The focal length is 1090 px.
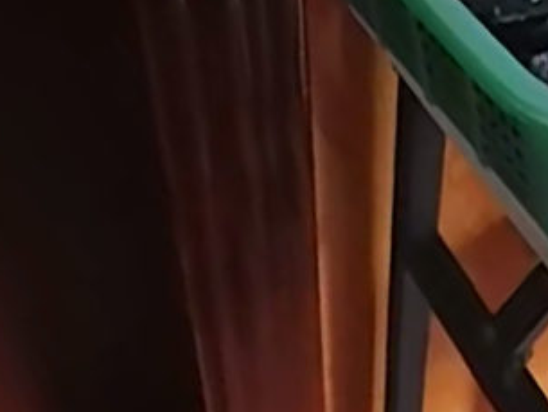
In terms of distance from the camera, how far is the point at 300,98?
70.7cm

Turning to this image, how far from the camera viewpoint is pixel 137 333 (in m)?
1.50

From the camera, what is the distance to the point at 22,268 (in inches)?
53.81

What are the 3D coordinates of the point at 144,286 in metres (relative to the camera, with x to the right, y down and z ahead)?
(-0.160, 0.101, 1.455)

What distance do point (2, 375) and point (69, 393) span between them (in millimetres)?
87

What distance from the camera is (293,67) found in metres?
0.69

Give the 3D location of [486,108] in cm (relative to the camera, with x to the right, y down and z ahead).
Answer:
(8.6, -3.9, 43.4)

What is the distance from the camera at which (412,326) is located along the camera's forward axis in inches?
33.15

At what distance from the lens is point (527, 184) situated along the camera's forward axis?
17.19 inches

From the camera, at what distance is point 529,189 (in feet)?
1.43

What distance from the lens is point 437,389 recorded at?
1.03 m

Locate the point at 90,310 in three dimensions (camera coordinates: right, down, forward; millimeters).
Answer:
(-223, 127, 1441)

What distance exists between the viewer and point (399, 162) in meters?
0.74
